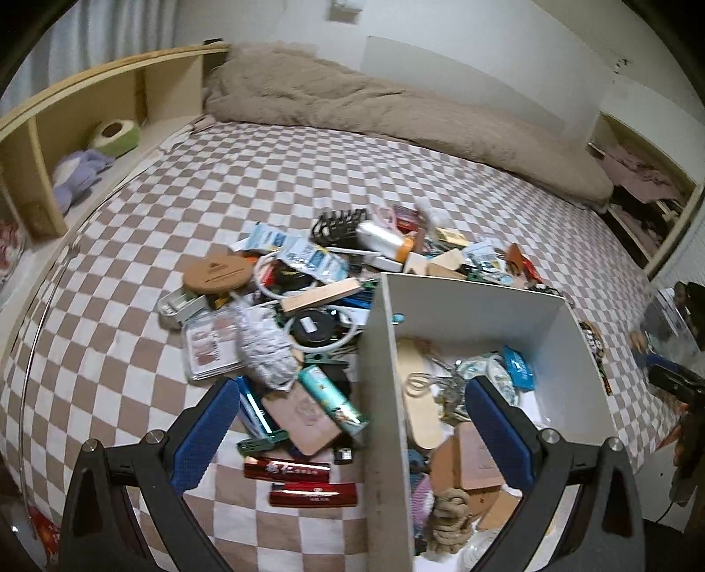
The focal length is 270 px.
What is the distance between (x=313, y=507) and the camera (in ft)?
0.589

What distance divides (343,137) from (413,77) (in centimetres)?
48.4

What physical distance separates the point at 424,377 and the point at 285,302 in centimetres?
17.2

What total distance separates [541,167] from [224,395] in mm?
1260

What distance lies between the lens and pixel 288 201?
47.9 centimetres

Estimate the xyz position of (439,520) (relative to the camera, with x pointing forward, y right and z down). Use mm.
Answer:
(163, 77, 192)

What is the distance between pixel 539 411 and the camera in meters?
0.271

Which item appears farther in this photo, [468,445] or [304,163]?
[304,163]

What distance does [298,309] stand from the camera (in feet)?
0.974

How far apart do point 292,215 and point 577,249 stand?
2.784 feet

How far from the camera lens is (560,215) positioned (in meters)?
0.759

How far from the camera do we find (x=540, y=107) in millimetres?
839

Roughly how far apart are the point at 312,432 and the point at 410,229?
0.353 meters

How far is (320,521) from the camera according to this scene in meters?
0.173

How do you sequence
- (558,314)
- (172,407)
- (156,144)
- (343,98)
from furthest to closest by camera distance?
(343,98)
(156,144)
(558,314)
(172,407)

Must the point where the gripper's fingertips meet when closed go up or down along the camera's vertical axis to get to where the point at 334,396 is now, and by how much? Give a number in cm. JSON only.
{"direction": "down", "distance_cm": 5.4}

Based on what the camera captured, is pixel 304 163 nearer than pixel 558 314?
No

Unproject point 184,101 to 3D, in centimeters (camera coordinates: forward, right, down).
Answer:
(60.8, -57.0, -67.3)

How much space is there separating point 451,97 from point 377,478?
4.235 feet

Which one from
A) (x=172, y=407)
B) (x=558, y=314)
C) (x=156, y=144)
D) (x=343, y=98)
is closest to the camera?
(x=172, y=407)

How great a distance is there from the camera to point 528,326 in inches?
11.67

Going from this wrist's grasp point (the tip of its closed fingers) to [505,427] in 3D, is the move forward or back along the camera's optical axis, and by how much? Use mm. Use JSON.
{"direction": "back", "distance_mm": 61}

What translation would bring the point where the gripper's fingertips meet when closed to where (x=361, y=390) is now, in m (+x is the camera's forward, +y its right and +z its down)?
(0.136, 0.011, 0.061)

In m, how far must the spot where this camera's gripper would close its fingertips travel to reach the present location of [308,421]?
0.122

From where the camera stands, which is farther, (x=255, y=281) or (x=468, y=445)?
(x=255, y=281)

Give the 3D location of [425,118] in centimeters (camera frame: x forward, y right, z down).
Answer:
(78.5, 27.1, -64.3)

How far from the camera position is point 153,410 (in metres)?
0.196
